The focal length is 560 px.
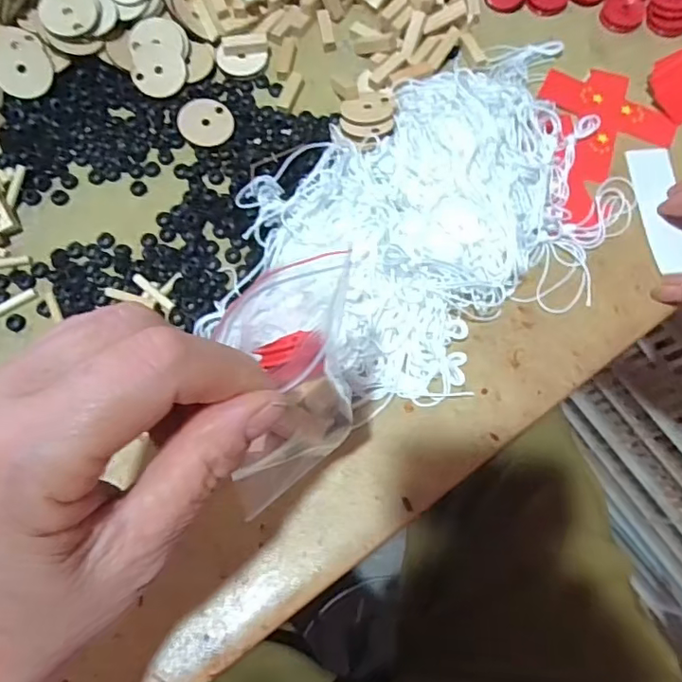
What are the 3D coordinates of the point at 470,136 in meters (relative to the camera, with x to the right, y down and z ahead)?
(0.071, -0.113, 0.311)

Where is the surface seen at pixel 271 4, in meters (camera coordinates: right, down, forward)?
(-0.049, -0.235, 0.388)

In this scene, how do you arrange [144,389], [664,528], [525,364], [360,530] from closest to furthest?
[144,389]
[360,530]
[525,364]
[664,528]

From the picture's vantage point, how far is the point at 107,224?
1.119 feet

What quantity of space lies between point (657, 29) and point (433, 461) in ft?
1.132

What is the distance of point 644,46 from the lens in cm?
39.7

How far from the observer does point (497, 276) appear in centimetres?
31.8

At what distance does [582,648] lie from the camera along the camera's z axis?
15.60 inches

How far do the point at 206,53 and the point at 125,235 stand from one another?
0.143 m

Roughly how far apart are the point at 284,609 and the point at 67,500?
0.177 meters

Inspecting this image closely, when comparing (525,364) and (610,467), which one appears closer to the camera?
(525,364)

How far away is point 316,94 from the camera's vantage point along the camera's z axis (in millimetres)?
377

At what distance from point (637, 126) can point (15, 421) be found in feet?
1.305

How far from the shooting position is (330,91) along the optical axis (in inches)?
14.89

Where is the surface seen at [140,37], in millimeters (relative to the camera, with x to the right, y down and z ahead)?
(-133, -201, 366)

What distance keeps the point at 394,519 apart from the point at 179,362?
7.41 inches

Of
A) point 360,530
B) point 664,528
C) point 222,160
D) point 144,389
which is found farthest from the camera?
point 664,528

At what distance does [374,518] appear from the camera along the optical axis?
0.945 ft

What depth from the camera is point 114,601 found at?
0.148 m

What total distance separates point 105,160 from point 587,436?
1.925 ft

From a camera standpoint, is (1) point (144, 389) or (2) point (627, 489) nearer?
(1) point (144, 389)

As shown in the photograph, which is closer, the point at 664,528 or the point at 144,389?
the point at 144,389

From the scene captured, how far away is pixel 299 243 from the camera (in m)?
0.307
